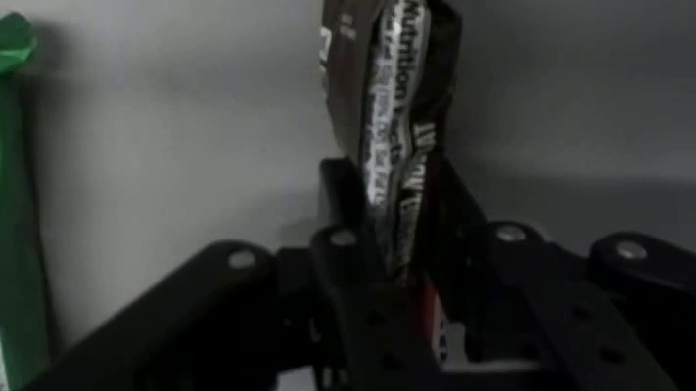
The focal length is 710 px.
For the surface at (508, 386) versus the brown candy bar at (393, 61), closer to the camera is the surface at (508, 386).
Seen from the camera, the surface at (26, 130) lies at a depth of 7.0 inches.
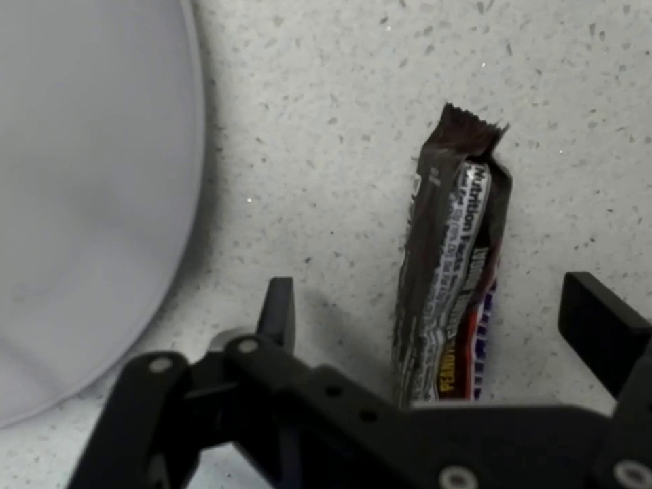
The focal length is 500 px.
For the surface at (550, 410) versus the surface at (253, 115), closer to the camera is the surface at (550, 410).
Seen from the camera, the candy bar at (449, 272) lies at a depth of 5.9 inches.
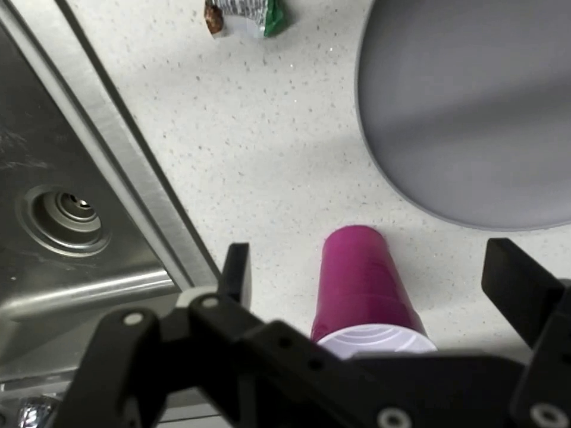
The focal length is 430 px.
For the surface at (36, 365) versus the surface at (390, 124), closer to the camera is the surface at (390, 124).
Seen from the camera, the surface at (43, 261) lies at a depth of 23.4 inches.
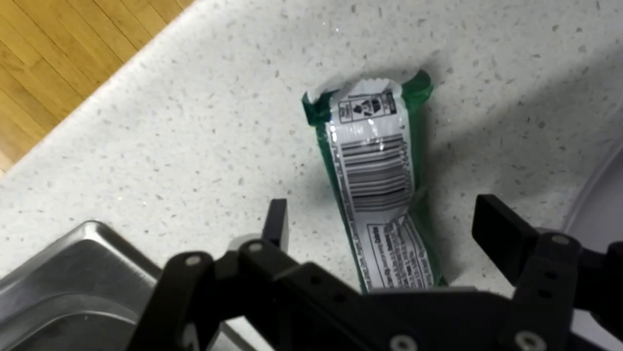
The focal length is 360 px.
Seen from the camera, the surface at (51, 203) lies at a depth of 7.4 inches.
